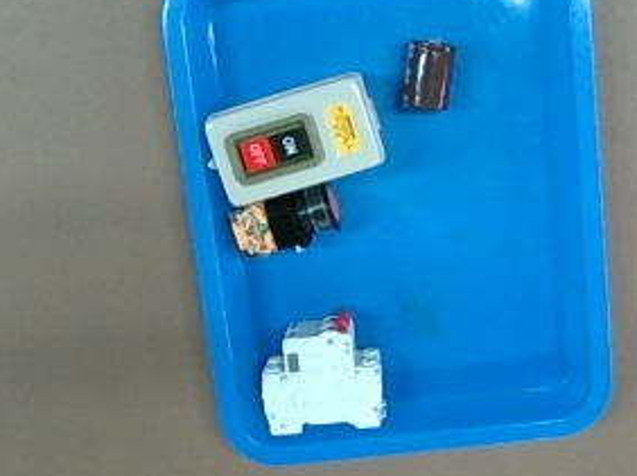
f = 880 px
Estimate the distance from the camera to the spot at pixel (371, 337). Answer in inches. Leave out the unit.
24
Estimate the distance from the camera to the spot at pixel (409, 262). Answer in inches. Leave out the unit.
23
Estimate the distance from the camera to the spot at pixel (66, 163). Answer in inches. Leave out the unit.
24
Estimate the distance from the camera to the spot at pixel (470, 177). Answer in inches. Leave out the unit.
23
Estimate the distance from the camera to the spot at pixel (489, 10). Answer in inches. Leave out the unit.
22
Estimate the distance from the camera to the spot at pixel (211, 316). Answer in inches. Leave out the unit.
23
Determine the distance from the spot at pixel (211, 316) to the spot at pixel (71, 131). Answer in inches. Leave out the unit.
6
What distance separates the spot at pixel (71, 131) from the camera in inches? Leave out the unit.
23
